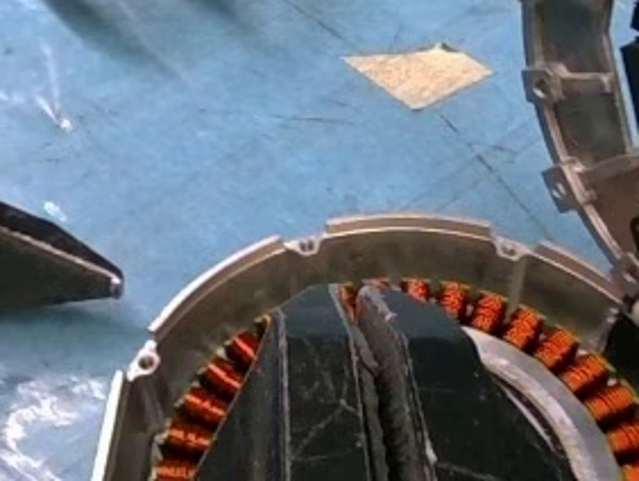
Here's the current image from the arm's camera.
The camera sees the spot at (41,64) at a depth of 237 millimeters.
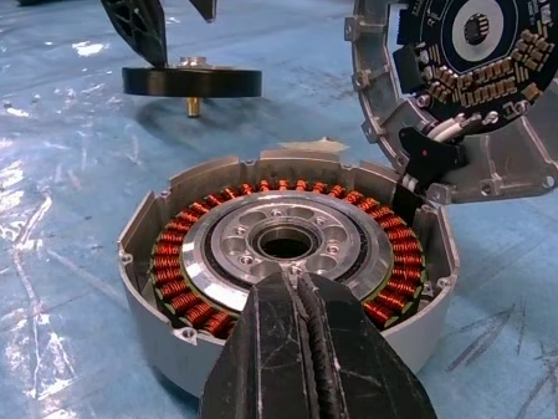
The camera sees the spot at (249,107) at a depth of 307 millimeters.
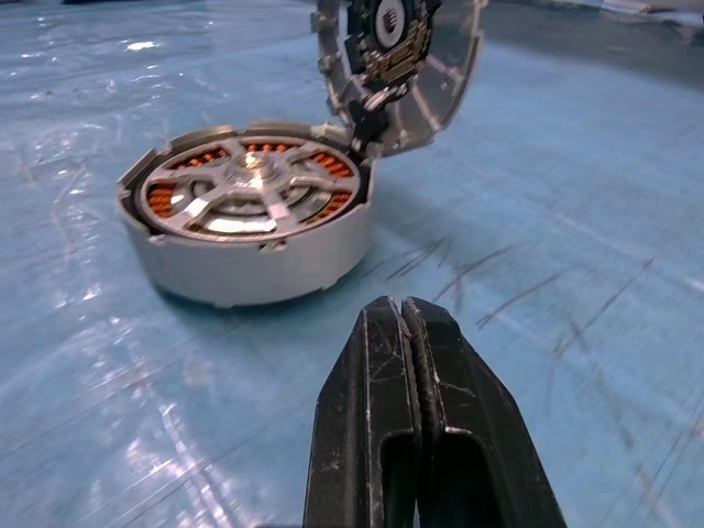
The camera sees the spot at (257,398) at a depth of 119 millimeters.
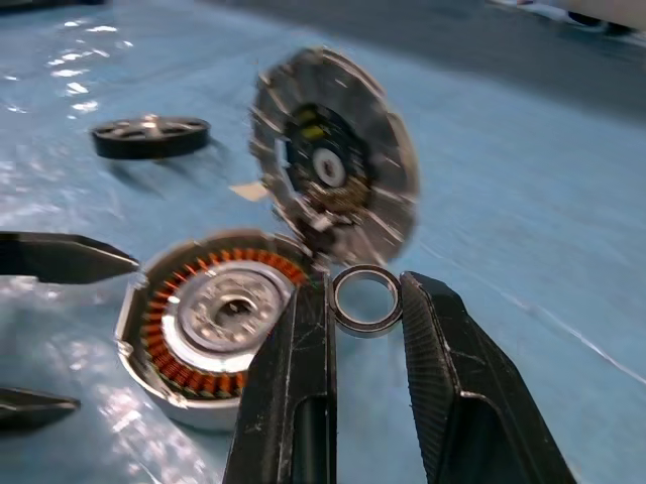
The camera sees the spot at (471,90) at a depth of 390 millimeters.
